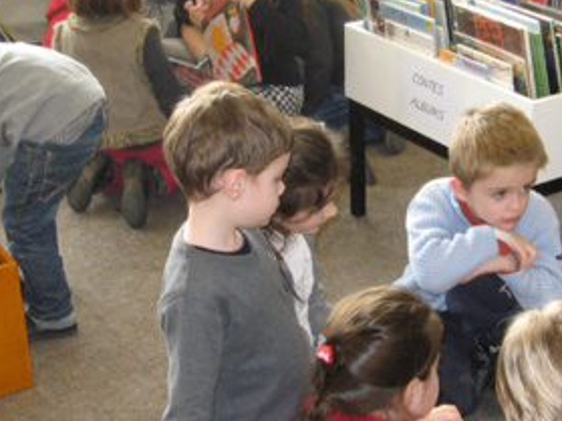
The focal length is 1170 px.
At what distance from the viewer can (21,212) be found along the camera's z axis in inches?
115

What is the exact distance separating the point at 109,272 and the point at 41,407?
659 millimetres

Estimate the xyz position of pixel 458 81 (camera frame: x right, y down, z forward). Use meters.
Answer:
(0.45, -0.33, 2.94)

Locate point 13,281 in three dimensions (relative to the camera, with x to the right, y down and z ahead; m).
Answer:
(-0.61, 0.16, 2.70)

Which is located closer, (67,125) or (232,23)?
(67,125)

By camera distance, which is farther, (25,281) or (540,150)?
(25,281)

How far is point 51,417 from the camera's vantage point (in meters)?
2.74

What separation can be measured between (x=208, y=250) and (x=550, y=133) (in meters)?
1.27

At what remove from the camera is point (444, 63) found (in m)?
3.00

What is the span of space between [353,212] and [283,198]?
64.0 inches

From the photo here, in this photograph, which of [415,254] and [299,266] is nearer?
[299,266]

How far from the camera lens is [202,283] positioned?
5.77ft

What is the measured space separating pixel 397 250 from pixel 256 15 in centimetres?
82

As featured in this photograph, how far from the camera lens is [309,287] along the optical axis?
6.97 feet

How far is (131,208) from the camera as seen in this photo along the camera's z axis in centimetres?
360

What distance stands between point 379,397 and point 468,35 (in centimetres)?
154

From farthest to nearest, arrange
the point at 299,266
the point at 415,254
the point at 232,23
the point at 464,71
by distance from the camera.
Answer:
the point at 232,23, the point at 464,71, the point at 415,254, the point at 299,266

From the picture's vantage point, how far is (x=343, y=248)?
3.40 m

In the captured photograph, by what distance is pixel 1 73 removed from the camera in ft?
9.07

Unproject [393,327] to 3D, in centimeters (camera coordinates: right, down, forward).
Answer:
(16, 16, 162)

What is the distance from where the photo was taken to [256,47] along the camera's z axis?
3616mm

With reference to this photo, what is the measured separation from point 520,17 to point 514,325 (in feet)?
4.51

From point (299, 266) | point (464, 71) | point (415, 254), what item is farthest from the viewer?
point (464, 71)
